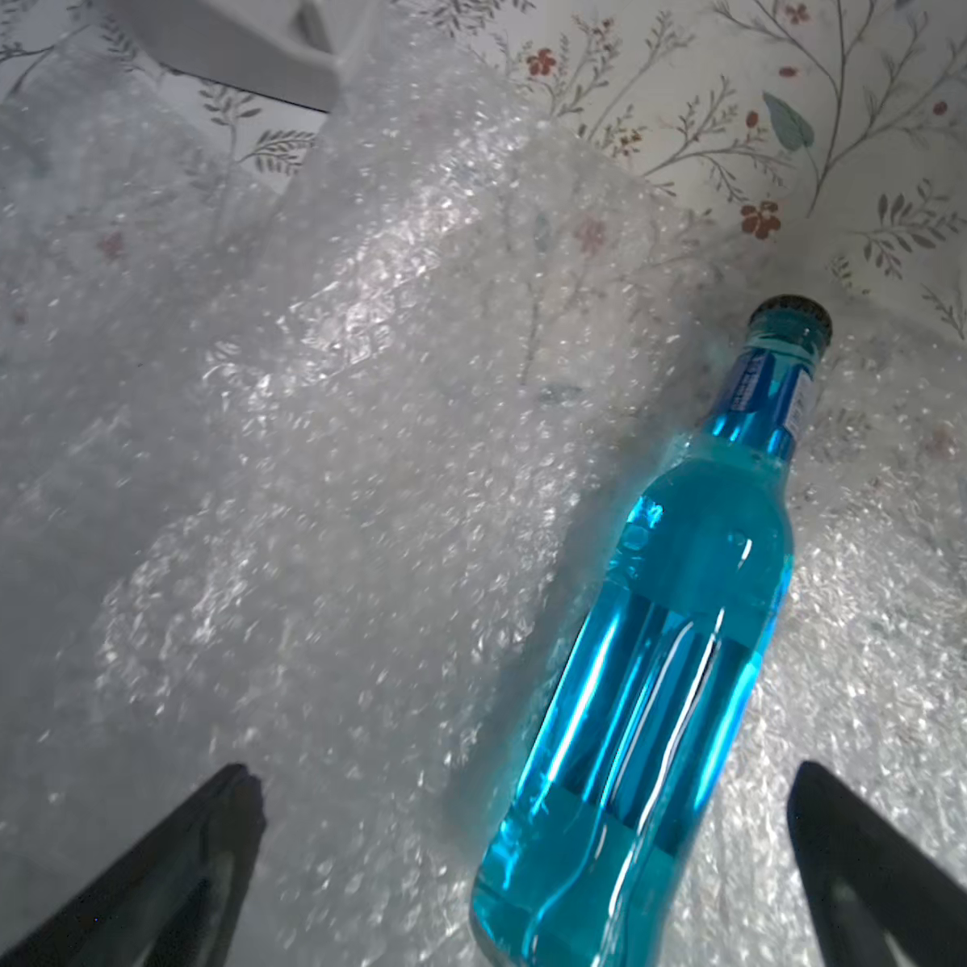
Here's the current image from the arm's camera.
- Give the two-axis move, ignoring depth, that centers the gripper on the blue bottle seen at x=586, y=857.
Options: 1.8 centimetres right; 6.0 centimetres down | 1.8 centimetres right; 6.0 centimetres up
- 1.8 centimetres right; 6.0 centimetres down
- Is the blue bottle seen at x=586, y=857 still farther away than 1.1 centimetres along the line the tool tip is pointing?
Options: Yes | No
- Yes
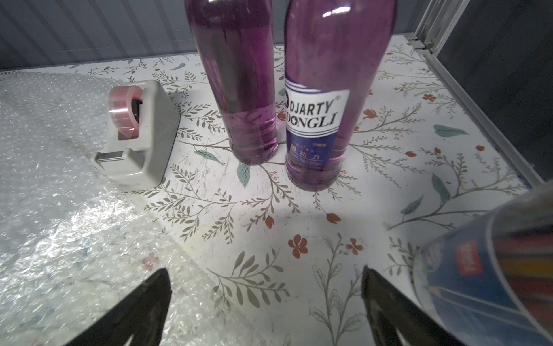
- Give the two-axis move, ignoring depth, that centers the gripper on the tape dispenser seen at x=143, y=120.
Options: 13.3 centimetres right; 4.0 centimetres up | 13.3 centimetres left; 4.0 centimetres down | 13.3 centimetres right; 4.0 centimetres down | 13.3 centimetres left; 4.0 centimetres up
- 13.3 centimetres left; 4.0 centimetres up
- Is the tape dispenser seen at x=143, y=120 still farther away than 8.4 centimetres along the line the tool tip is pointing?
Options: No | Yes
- Yes
